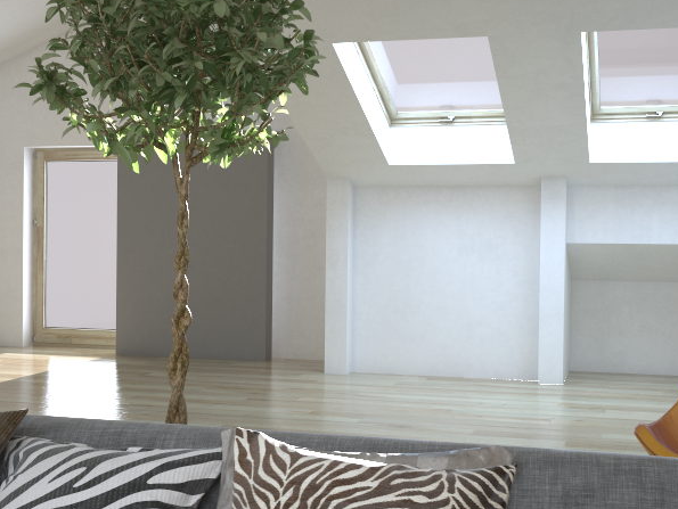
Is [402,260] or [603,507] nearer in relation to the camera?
[603,507]

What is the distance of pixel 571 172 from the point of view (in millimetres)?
8236

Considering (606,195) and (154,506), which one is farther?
(606,195)

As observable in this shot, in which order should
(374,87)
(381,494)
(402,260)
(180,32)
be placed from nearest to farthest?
(381,494) < (180,32) < (374,87) < (402,260)

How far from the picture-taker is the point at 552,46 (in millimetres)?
6566

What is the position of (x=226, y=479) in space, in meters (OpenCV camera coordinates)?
(-0.24, 0.47, 2.12)

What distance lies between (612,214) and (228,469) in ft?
22.2

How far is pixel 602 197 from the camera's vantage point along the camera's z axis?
840 cm

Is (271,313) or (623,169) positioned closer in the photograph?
(623,169)

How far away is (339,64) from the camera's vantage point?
708 cm

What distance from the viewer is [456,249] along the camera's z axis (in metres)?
8.74

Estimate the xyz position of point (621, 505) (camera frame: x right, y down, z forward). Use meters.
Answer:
(0.56, 0.50, 2.00)

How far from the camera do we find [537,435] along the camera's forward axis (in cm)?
602

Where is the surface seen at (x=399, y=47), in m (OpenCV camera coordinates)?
(0.45, -1.53, 7.50)

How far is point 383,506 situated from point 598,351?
7796 millimetres

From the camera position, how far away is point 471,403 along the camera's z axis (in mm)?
7239

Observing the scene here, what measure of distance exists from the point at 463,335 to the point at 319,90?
259 centimetres

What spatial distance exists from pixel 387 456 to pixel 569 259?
7.05m

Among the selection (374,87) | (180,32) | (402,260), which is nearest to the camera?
(180,32)

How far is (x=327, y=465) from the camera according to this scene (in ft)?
6.15

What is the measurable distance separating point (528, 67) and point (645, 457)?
16.8ft

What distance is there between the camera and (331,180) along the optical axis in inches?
349

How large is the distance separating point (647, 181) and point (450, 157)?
1.61m
